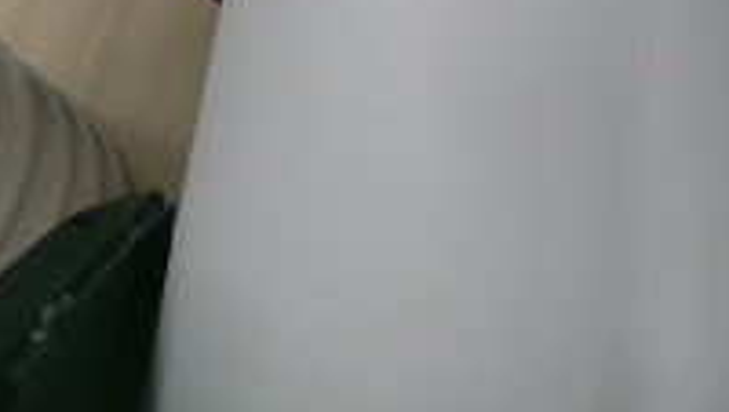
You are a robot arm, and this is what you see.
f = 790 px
Give me the range from the camera to the cup at <515, 111>.
(A) 4.6in
(B) 2.4in
(B)
Give me the range from the camera to the surface at <297, 125>.
(A) 1.7in
(B) 6.6in
(C) 4.2in
(D) 2.6in
(D)
Give me the range from the camera to the surface at <74, 308>.
(A) 1.1in
(B) 2.9in
(C) 1.8in
(B)
Give me the range from the camera to the surface at <71, 41>.
(A) 4.3in
(B) 9.1in
(B)
